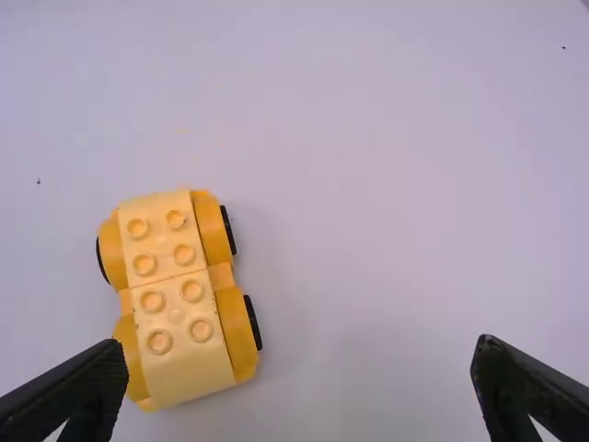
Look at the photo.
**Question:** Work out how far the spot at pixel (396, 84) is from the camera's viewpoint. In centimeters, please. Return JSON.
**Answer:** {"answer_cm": 25.3}

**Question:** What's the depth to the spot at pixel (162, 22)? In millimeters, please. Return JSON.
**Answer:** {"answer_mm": 251}

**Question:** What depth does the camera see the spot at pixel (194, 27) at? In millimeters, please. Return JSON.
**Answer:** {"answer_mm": 253}

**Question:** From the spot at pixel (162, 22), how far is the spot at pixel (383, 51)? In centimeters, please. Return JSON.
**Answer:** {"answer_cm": 15.9}

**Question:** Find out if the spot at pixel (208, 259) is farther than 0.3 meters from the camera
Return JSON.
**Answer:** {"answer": false}

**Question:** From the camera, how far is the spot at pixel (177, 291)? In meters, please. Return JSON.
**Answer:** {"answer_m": 0.146}

